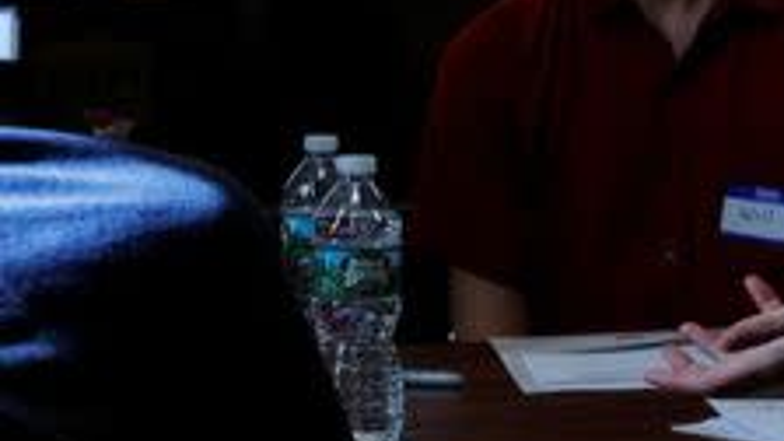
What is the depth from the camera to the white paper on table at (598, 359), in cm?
250.3
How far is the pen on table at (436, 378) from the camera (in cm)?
241.3
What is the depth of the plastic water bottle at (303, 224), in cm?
260.0
